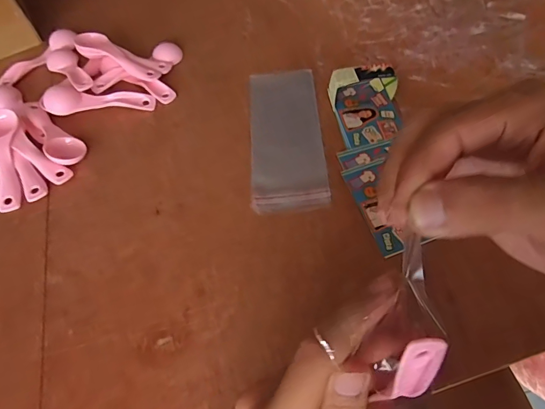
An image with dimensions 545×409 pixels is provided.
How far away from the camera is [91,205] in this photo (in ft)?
1.30

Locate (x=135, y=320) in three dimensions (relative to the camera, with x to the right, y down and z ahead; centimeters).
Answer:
(-10.7, 9.2, 32.3)

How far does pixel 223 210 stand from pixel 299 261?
88mm

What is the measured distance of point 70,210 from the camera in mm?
395

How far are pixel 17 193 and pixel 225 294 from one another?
24.0cm

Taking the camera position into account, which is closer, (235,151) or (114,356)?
(114,356)

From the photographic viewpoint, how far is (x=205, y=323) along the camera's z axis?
1.029 feet

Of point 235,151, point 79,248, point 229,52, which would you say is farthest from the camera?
point 229,52

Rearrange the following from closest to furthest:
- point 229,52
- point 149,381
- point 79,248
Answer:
point 149,381, point 79,248, point 229,52

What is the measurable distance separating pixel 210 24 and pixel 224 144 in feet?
0.67

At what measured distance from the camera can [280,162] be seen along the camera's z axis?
39.2cm

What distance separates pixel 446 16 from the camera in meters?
0.49

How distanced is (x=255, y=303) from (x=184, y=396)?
3.23 inches

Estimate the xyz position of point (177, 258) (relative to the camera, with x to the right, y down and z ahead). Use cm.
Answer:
(-8.0, 4.7, 34.9)

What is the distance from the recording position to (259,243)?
346 millimetres

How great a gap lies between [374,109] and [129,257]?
11.00 inches

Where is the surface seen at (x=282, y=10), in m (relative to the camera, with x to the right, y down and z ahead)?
(0.016, -0.256, 0.535)

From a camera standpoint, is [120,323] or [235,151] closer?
[120,323]

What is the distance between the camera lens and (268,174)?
384 millimetres

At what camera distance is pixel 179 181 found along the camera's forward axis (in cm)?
39.6

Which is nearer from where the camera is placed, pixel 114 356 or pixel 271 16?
pixel 114 356

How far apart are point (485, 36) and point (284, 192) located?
0.32 meters

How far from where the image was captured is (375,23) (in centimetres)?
50.0
